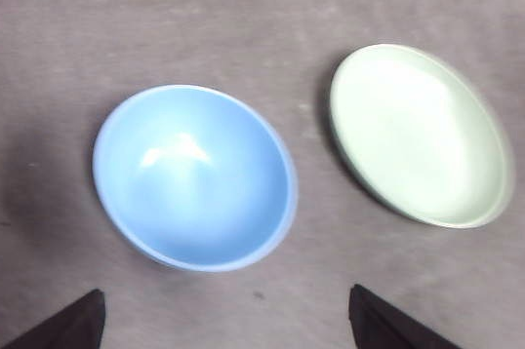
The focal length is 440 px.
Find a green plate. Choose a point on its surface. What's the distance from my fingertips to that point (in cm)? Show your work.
Where the fingertips would meet: at (232, 299), depth ≈ 12.3 cm
Green plate: at (419, 135), depth ≈ 45.0 cm
Ahead = object depth - fingertip depth = 45.0 - 12.3 = 32.7 cm
Right of the fingertips ≈ 19.1 cm
Down from the fingertips ≈ -8.9 cm
Distance = √(ahead² + right² + down²) = √(32.7² + 19.1² + (-8.9)²) = 38.9 cm
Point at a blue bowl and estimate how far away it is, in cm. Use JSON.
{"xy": [193, 176], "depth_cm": 34.7}
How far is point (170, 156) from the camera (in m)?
0.345
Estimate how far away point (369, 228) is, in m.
0.391
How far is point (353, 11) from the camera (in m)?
0.504
